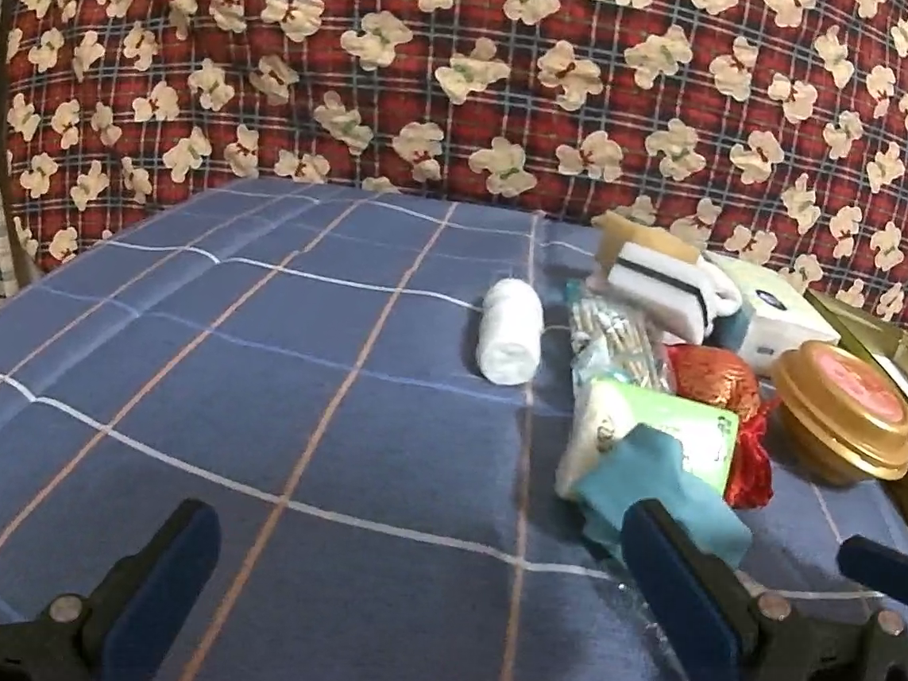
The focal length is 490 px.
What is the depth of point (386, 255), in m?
0.378
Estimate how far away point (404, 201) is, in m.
0.512
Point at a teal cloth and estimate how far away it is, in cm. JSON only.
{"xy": [647, 462], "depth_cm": 13.9}
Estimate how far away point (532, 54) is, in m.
0.419
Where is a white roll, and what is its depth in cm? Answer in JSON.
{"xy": [510, 336], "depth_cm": 24.0}
